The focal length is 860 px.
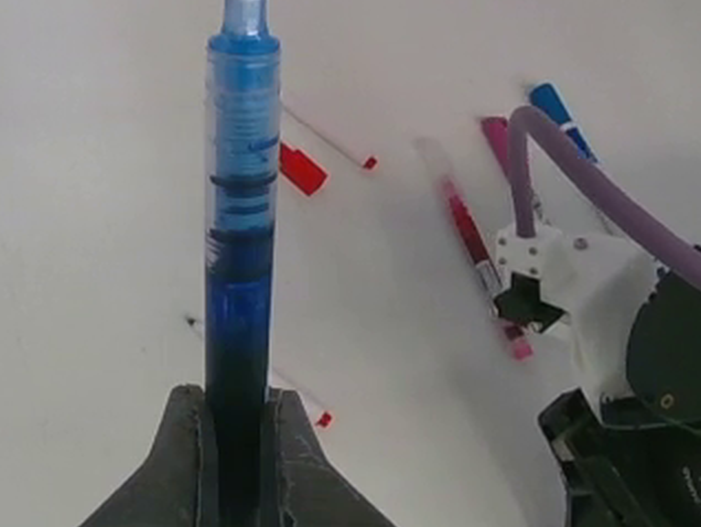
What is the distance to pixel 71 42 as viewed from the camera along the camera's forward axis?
47.6 cm

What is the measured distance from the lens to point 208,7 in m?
0.521

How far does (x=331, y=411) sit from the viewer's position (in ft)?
1.421

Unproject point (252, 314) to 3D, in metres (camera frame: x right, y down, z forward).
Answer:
(-0.014, 0.007, 0.119)

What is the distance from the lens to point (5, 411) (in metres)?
0.376

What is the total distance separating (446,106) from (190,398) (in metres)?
0.442

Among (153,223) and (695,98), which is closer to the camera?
(153,223)

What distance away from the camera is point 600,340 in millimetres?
342

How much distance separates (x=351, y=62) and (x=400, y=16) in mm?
58

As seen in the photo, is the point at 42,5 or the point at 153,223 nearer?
the point at 153,223

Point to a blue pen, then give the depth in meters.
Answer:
[243, 190], 0.110 meters

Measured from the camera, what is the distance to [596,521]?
387 mm

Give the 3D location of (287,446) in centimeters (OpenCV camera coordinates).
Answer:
(-0.8, 2.4, 11.1)

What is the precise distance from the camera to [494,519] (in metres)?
0.439

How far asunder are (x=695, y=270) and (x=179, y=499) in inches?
7.51

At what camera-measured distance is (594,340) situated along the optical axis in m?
0.343

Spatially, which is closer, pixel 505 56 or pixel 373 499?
pixel 373 499

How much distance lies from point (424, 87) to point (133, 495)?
1.586 feet
